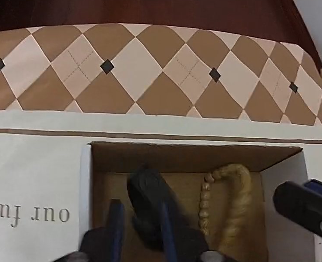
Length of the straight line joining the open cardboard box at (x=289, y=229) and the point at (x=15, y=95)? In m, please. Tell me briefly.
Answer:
My estimate is 0.290 m.
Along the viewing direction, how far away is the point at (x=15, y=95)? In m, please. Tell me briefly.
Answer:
Close to 0.237 m.
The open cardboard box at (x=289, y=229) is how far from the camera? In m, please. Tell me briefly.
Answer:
The depth is 0.209 m.
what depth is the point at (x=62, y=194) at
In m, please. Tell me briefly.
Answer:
Estimated at 0.216 m.
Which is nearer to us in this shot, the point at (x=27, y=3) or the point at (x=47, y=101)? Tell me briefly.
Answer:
The point at (x=47, y=101) is nearer.
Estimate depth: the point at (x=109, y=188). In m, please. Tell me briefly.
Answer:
Approximately 0.225 m.
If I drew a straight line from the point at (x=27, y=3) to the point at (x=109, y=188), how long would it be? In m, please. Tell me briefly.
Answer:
roughly 0.914 m
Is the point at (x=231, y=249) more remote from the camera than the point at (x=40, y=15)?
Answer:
no
